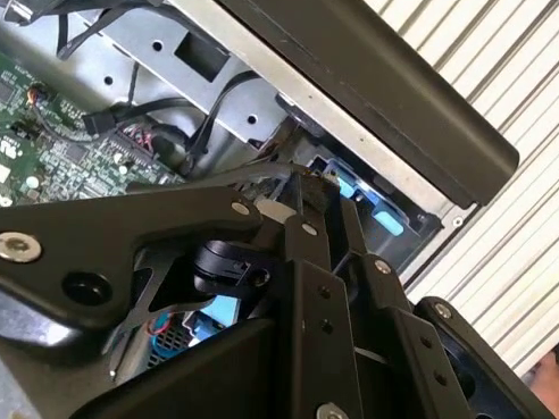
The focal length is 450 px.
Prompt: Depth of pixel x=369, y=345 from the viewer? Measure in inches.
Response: 4

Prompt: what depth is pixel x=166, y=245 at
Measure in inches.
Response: 4

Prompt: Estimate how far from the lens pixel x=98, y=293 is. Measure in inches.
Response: 3

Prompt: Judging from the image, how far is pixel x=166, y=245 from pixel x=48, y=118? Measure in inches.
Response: 11

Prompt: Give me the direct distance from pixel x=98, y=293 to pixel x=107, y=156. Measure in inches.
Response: 11

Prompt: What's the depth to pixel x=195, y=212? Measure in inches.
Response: 4

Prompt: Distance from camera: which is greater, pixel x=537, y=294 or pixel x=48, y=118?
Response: pixel x=537, y=294

